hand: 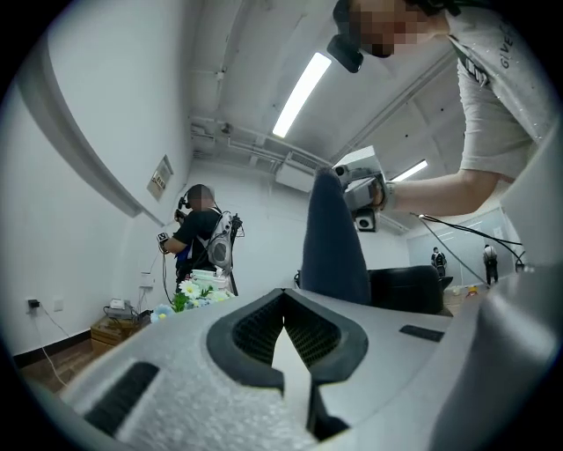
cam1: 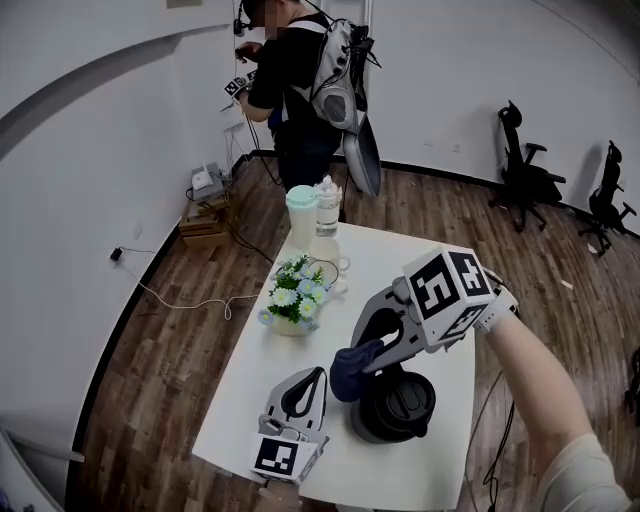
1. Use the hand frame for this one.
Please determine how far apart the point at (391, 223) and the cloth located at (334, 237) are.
approximately 18.5 feet
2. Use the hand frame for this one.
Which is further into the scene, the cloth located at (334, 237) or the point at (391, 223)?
the point at (391, 223)
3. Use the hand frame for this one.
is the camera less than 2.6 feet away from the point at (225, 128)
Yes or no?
no
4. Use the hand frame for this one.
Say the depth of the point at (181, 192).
approximately 7.1 feet
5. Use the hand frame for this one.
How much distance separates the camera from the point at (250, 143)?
approximately 8.0 feet
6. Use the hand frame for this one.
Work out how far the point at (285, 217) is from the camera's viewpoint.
approximately 9.6 feet
